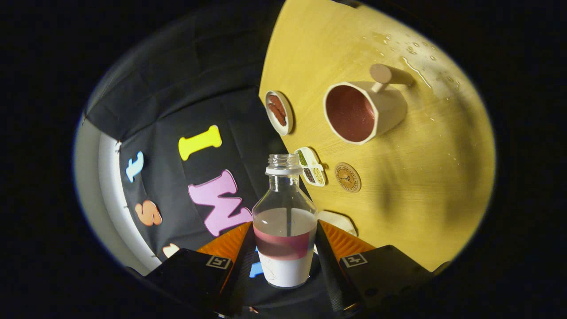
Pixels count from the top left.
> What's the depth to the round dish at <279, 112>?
approx. 55.2 centimetres
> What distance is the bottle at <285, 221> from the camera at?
approx. 10.6 centimetres
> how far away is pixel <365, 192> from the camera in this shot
approx. 34.2 centimetres
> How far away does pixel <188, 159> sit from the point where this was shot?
approx. 68.9 centimetres
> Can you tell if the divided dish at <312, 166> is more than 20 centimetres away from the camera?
yes
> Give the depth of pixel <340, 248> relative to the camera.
approx. 8.6 centimetres
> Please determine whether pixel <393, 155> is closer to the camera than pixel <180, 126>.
yes
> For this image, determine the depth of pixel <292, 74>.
approx. 38.6 centimetres
